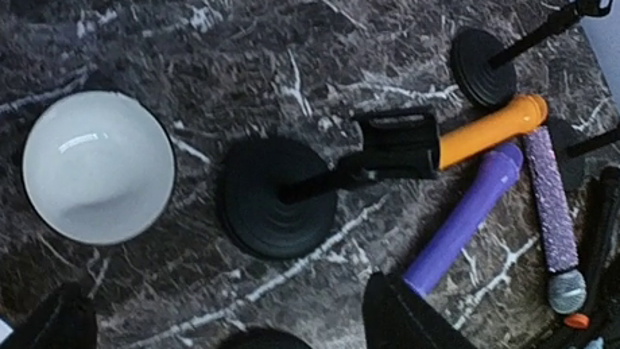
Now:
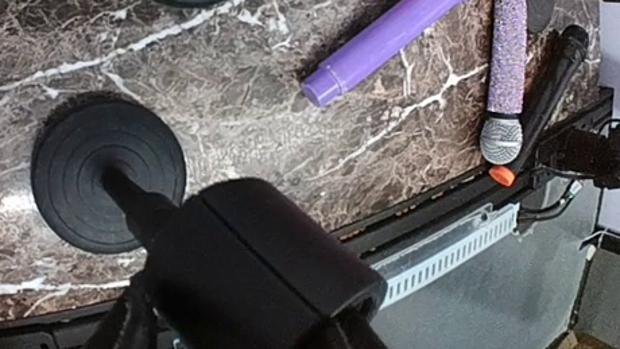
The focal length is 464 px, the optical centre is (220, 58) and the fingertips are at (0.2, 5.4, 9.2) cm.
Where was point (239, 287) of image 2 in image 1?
out of view
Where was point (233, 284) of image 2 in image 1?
out of view
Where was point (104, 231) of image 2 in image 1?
out of view
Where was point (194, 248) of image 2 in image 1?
out of view
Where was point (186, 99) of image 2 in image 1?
[297, 331]
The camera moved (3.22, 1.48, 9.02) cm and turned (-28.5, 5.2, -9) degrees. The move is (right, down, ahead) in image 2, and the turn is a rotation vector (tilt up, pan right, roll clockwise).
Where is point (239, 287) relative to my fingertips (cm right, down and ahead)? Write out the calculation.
In image 1: out of view, so can't triangulate
Depth ≈ 7.8 cm
Right of the camera ≈ 0.3 cm
Down from the camera ≈ 4.2 cm
From the fingertips = (right, down, depth) − fingertips = (0.3, 4.2, 7.8) − (0.2, 5.4, 9.2) = (0.1, -1.2, -1.4) cm
Between the fingers? maybe
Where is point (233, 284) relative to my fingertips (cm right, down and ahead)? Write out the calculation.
In image 1: out of view, so can't triangulate
Depth ≈ 7.8 cm
Right of the camera ≈ 0.2 cm
Down from the camera ≈ 4.2 cm
From the fingertips = (right, down, depth) − fingertips = (0.2, 4.2, 7.8) − (0.2, 5.4, 9.2) = (0.0, -1.2, -1.4) cm
Between the fingers? maybe
